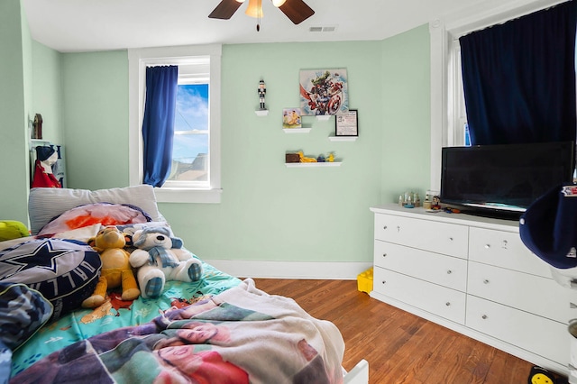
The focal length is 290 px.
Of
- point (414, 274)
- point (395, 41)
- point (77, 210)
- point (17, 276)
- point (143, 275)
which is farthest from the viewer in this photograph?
point (395, 41)

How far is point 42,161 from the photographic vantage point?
2631mm

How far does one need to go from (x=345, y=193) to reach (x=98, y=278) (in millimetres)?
2310

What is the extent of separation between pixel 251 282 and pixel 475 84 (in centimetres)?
245

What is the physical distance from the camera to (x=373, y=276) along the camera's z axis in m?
2.62

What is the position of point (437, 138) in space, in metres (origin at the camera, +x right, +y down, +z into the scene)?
(1.35, -0.49, 2.61)

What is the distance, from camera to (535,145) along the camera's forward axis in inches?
76.0

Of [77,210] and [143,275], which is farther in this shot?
[77,210]

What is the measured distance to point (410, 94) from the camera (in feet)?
9.12

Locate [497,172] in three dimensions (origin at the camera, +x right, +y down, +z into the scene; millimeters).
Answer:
(1537, -143, 2115)

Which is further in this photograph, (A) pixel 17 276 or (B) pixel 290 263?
(B) pixel 290 263

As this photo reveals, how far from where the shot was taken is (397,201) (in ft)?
9.57

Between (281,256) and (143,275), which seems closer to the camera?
(143,275)

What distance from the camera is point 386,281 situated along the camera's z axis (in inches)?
98.5

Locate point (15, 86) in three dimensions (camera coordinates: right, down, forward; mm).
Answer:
(-2183, -841, 2299)

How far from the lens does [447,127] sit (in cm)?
261

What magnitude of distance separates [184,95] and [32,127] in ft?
4.72

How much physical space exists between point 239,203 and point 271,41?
1729 millimetres

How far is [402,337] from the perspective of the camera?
2.00 meters

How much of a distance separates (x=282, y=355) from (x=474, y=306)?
6.05 feet

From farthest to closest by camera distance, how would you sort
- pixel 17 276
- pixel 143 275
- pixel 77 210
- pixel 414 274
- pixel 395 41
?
pixel 395 41
pixel 414 274
pixel 77 210
pixel 143 275
pixel 17 276

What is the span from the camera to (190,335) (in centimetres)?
82

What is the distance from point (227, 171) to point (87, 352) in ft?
8.00
